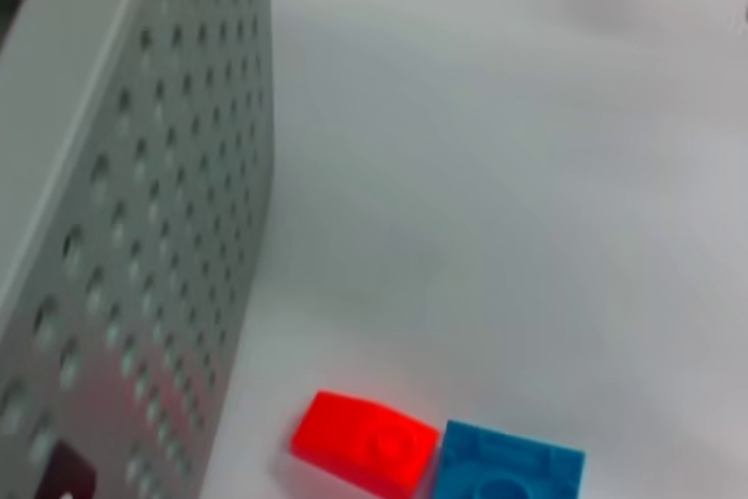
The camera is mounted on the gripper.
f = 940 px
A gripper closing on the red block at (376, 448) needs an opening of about 0.8 in.
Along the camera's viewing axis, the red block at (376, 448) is 8.5 in out.
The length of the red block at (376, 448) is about 1.2 in.
